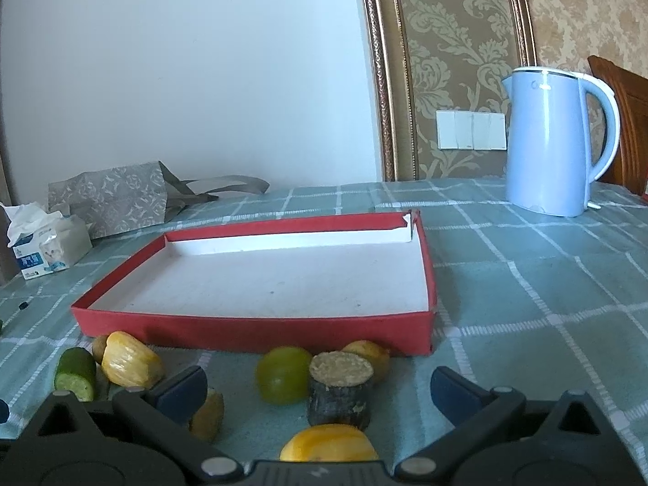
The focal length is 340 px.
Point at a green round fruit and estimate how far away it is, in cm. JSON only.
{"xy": [283, 376], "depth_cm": 18.1}
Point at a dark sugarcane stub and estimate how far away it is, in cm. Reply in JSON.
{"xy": [340, 391], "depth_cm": 15.6}
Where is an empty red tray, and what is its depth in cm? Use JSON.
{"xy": [255, 327], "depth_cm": 22.2}
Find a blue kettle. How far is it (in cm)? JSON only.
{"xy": [552, 139], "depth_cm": 38.7}
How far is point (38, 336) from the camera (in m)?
0.285
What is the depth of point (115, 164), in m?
0.805
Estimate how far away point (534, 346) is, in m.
0.203
